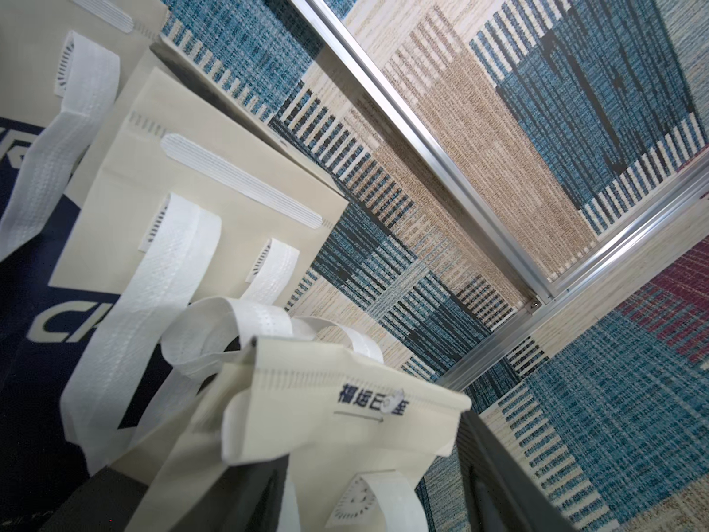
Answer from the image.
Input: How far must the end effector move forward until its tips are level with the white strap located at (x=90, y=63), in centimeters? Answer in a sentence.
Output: The white strap located at (x=90, y=63) lies ahead of the gripper tips, along the gripper axis, by 12.7 cm.
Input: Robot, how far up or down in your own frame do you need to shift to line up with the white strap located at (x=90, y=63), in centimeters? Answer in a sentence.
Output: The gripper's vertical error to the white strap located at (x=90, y=63), expressed in its own frame, is 10.6 cm up.
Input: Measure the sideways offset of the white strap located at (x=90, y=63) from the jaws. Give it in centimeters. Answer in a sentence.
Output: To line the gripper up with the white strap located at (x=90, y=63), it needs to move 15.6 cm left.
